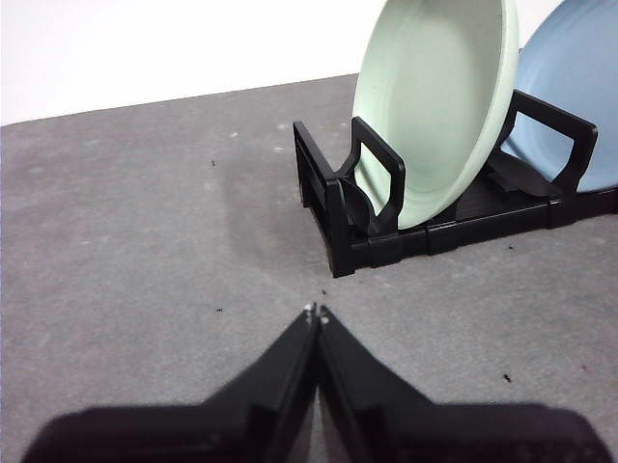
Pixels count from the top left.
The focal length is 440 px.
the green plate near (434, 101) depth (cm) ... 34
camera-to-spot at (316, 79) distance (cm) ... 75
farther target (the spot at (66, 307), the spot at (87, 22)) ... spot at (87, 22)
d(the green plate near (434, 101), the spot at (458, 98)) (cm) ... 3
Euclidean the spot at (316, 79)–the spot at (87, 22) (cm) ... 35
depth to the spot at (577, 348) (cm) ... 25
